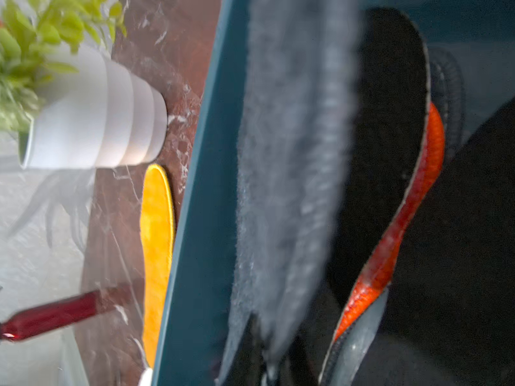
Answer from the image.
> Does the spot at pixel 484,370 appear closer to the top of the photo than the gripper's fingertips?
No
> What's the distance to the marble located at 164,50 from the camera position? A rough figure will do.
275 mm
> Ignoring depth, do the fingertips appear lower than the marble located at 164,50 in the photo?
Yes
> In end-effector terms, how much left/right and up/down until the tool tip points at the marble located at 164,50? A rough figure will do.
Left: 133 mm; up: 117 mm
